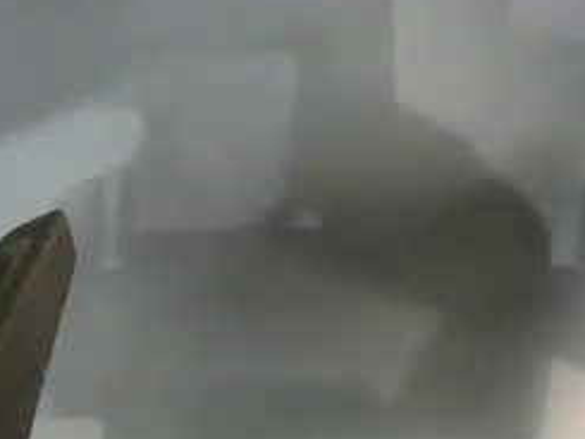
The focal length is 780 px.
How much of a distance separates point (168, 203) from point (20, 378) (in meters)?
0.056

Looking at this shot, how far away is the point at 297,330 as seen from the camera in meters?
0.150

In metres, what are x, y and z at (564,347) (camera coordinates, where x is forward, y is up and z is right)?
(0.149, -0.025, 0.053)

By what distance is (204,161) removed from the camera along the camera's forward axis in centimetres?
15.7

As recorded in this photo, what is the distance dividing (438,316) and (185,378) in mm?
50

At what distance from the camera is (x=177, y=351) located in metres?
0.149

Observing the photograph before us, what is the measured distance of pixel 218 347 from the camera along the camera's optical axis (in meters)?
0.149

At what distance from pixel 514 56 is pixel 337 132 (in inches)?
1.58

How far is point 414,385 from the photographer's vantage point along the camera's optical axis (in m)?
0.148

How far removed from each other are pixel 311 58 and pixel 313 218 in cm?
3.3

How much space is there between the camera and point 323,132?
0.158 metres

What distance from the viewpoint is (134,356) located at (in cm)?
14.9

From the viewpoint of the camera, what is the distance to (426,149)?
15.8cm

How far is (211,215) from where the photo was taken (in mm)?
155

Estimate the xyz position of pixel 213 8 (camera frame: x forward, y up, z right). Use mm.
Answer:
(164, 43, -16)

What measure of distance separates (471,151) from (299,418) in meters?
0.063

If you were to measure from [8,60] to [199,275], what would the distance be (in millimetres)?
59

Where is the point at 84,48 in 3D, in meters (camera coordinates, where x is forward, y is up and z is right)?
(0.163, 0.034, -0.042)
